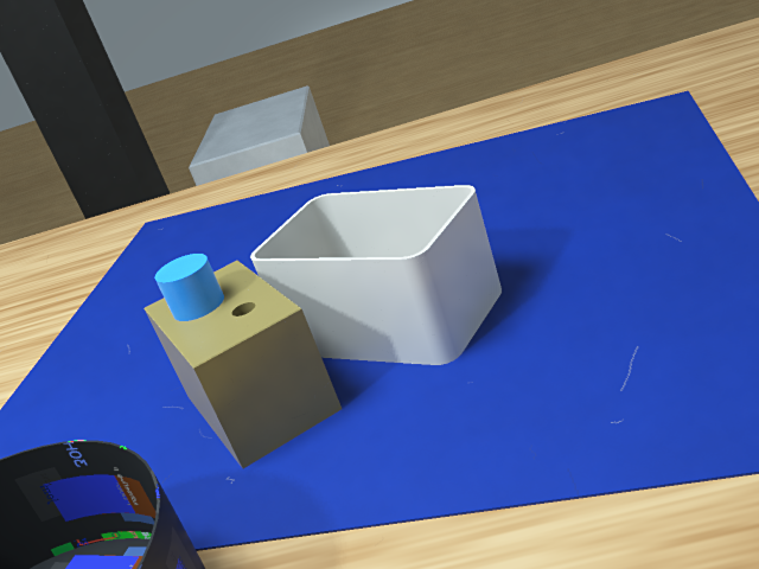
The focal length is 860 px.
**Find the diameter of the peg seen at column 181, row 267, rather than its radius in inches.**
1 in

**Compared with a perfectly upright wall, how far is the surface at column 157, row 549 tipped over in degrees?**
0 degrees

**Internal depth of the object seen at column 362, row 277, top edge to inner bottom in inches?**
2 in

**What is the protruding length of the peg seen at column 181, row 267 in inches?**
1 in

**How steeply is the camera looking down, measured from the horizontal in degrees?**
27 degrees

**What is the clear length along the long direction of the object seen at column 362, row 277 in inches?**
4 in

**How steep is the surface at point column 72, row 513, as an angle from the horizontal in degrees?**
89 degrees

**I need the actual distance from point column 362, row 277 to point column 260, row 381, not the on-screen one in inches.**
3 in

